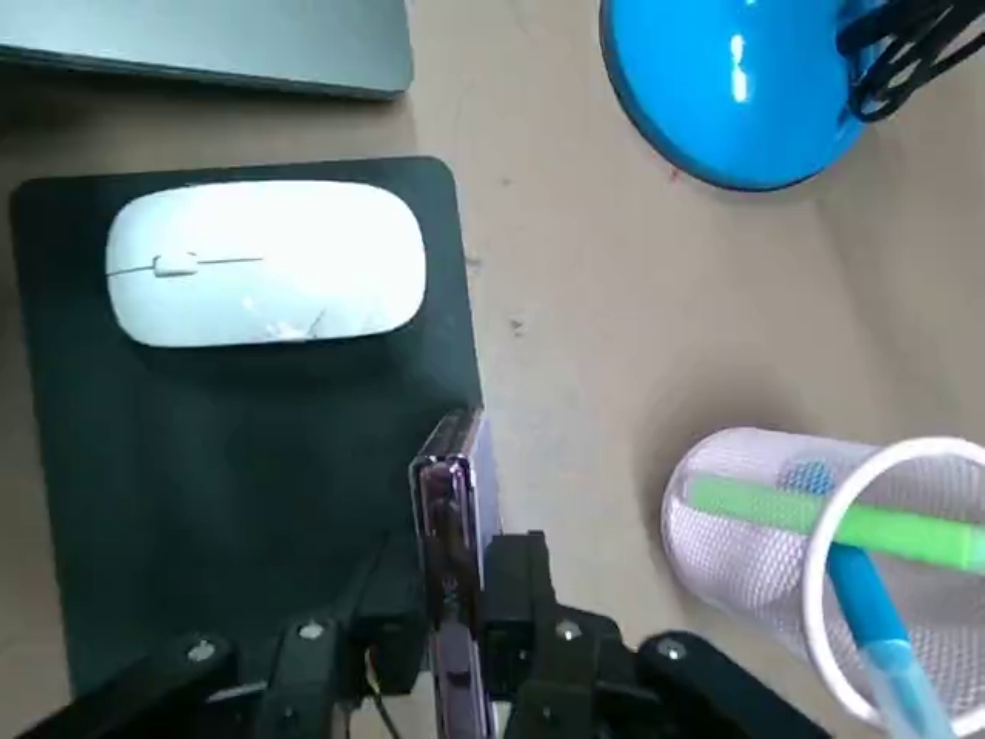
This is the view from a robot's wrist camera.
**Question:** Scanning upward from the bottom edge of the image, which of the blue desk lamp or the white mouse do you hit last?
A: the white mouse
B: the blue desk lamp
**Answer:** B

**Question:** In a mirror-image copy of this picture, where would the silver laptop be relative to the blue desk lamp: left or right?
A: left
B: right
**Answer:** B

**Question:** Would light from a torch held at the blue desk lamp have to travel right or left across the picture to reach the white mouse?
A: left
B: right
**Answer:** A

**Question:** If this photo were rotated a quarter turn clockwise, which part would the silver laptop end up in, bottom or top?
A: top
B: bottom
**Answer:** A

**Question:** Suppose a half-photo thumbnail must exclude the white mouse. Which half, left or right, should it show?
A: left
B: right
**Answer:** B

